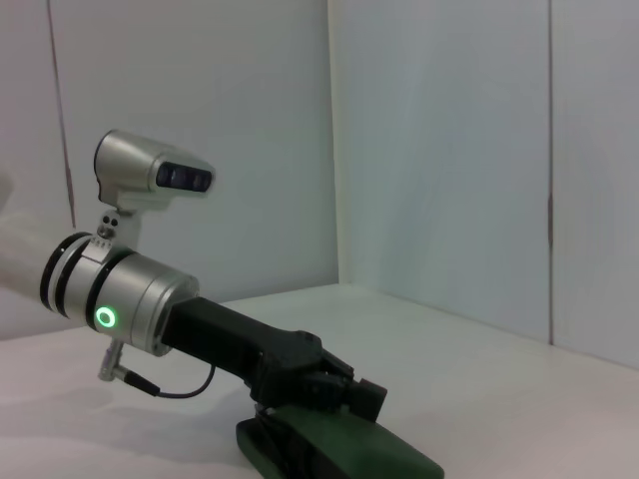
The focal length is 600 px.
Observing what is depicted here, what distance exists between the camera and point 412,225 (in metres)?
0.848

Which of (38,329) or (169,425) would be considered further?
(38,329)

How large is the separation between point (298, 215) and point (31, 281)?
583mm

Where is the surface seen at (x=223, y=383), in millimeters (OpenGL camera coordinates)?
(-102, -142, -601)

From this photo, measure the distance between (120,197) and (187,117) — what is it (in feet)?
1.423

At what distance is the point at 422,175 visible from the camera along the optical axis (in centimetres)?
81.5

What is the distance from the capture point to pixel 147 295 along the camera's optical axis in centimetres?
40.8

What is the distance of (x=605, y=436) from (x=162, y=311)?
1.161 feet

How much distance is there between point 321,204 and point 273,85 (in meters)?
0.205

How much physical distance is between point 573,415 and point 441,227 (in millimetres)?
331

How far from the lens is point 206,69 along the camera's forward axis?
845 millimetres

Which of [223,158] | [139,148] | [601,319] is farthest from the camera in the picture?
[223,158]

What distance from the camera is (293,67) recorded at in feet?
3.025

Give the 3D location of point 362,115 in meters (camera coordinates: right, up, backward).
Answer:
(0.055, 0.190, -0.913)

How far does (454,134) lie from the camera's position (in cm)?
75.1

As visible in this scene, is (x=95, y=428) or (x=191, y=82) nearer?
(x=95, y=428)

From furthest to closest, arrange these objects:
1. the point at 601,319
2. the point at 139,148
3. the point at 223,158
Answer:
the point at 223,158, the point at 601,319, the point at 139,148

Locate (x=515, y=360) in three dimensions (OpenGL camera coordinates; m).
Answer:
(0.201, -0.127, -0.644)

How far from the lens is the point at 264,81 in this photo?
0.898 meters

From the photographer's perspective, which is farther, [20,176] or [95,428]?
[20,176]

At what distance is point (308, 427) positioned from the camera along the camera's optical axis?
1.279ft

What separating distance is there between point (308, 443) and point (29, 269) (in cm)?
21.8

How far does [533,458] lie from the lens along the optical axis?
0.451 meters
